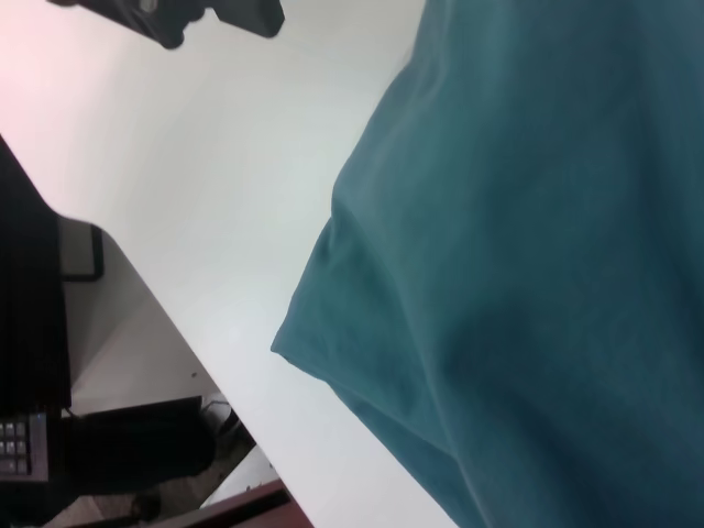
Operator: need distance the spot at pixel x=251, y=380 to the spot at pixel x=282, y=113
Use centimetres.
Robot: The segment joining the spot at pixel x=251, y=380 and the spot at pixel x=282, y=113 has a length of 12.6 centimetres.
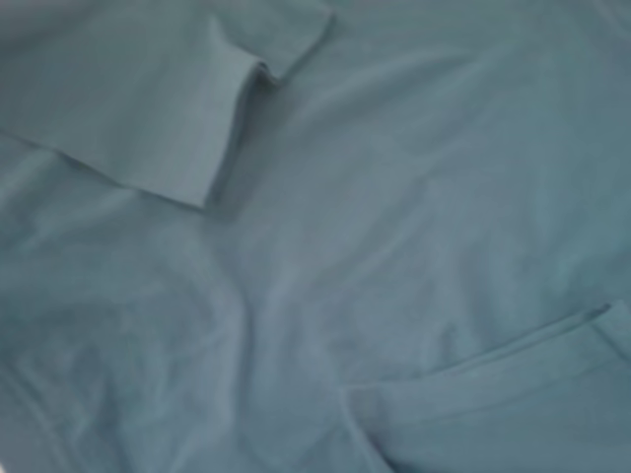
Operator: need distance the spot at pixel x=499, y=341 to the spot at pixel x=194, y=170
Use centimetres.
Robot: The segment joining the spot at pixel x=499, y=341 and the spot at pixel x=194, y=170 has a length of 18.7 centimetres.
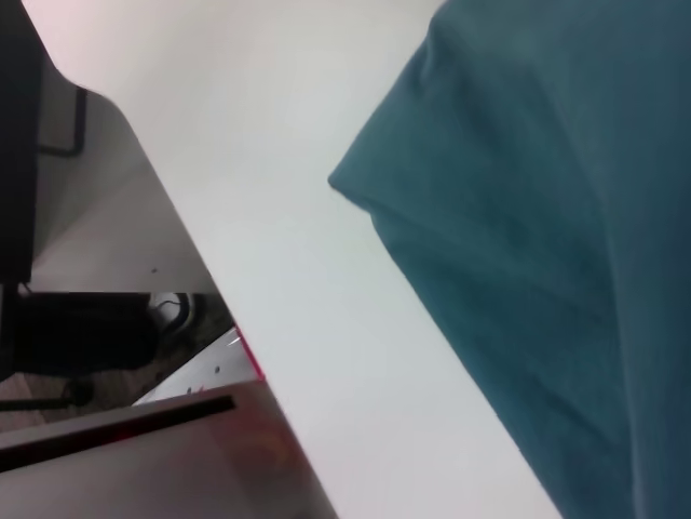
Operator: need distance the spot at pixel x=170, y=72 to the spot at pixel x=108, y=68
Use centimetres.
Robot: The segment joining the spot at pixel x=170, y=72 and the spot at pixel x=108, y=68 has a length of 4.1 centimetres.
